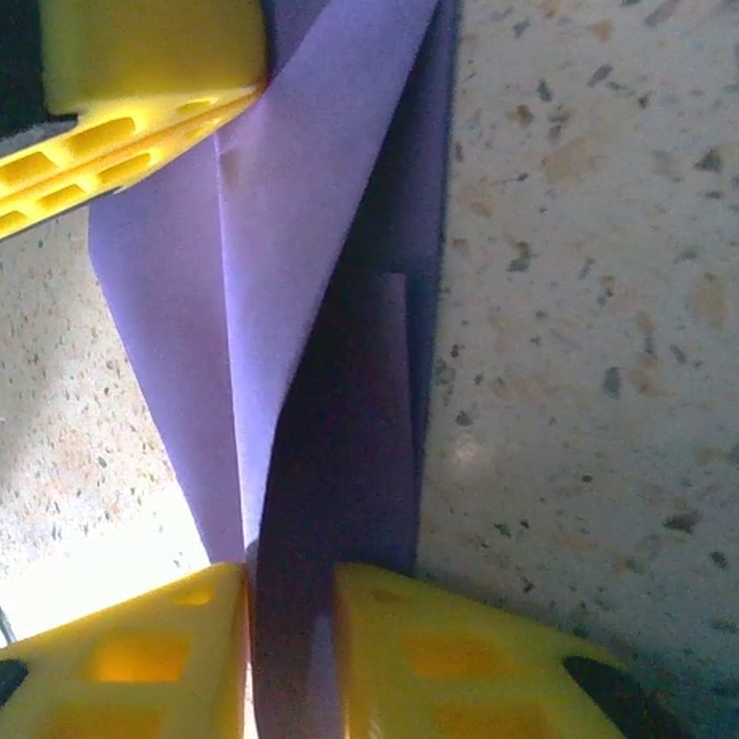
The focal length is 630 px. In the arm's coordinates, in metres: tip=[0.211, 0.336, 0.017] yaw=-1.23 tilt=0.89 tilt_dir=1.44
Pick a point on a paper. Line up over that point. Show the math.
Paper: at (304, 278)
Going straight down, the gripper lands at: (305, 588)
Offset right in the picture: about -0.001 m
Offset up in the picture: about 0.046 m
Picture right, in the arm's axes = (cos(yaw), sin(yaw)) = (cos(-1.23), sin(-1.23)) = (0.334, -0.942)
Picture up, in the arm's axes = (-sin(yaw), cos(yaw)) = (0.942, 0.334)
Move = offset right * picture right + offset up * picture up = -0.001 * (0.334, -0.942) + 0.046 * (0.942, 0.334) = (0.043, 0.016) m
Goal = tip + move = (0.211, 0.336) + (0.043, 0.016) = (0.254, 0.352) m
Length of the move = sqrt(0.043^2 + 0.016^2) = 0.046 m
Already lined up (within 0.02 m)? 0.046 >= 0.02, so no
